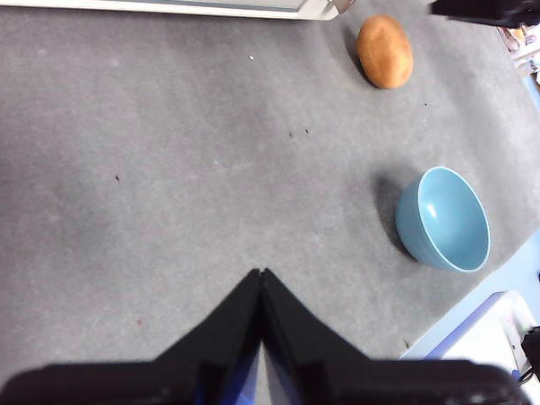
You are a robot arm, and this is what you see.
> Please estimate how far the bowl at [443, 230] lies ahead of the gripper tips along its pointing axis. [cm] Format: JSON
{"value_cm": 35.2}
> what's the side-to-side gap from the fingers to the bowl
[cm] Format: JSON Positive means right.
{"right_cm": 22.4}
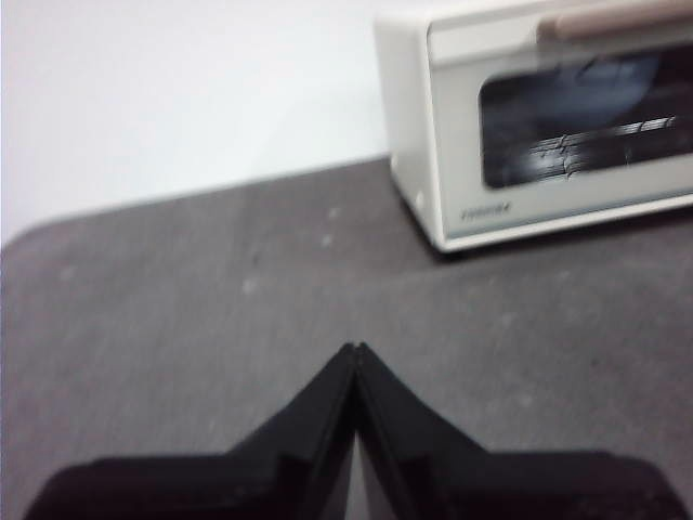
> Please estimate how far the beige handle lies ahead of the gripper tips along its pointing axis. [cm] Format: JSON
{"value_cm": 24.3}
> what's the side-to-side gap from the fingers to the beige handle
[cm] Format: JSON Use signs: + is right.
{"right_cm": 15.0}
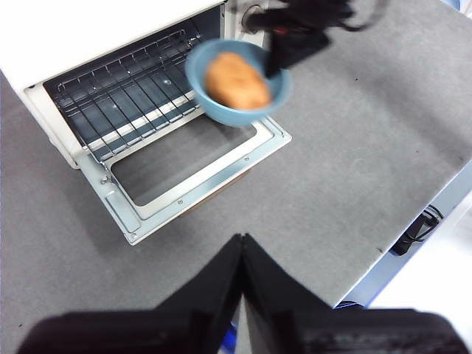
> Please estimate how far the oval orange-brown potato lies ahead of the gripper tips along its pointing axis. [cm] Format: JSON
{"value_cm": 34.4}
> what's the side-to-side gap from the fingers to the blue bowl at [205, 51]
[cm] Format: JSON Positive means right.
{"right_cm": -5.0}
